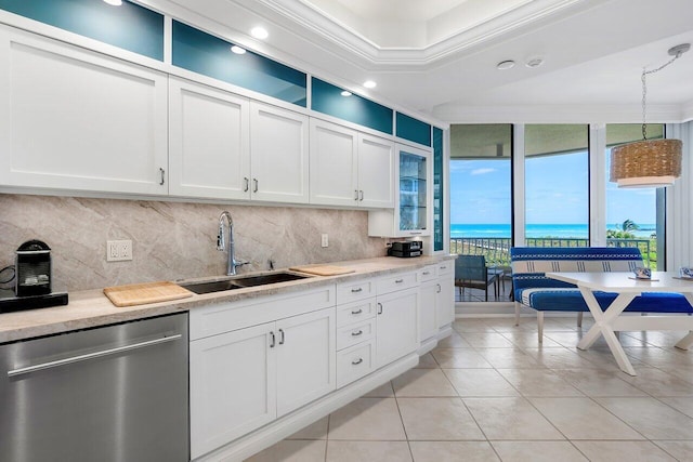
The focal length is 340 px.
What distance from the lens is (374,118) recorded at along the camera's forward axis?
323cm

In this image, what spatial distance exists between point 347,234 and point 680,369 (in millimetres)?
3199

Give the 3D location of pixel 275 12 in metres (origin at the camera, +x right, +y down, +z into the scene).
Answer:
(-0.43, -1.32, 2.04)

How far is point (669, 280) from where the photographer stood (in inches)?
123

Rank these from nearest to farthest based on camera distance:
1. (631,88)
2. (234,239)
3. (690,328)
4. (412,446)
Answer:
(412,446)
(234,239)
(690,328)
(631,88)

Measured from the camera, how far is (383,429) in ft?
7.04

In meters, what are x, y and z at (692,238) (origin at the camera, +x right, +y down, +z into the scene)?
(4.68, 0.10, 4.58)

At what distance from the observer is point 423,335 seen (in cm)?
334

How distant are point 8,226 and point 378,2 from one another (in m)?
2.75

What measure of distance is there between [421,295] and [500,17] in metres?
2.32

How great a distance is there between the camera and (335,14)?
2.60 m

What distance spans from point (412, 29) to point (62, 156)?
2662 mm

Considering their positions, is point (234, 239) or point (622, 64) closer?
point (234, 239)

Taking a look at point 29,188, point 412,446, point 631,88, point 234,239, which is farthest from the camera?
point 631,88

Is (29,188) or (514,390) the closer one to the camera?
(29,188)

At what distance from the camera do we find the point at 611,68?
11.4 feet

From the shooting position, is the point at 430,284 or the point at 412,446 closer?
the point at 412,446

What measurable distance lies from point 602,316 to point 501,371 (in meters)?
1.21

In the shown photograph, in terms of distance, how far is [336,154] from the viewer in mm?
2830

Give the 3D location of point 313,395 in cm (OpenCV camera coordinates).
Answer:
(-21, 106, 217)

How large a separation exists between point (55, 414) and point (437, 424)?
199 centimetres

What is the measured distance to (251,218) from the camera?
2559 millimetres

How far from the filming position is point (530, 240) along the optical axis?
4.91 metres
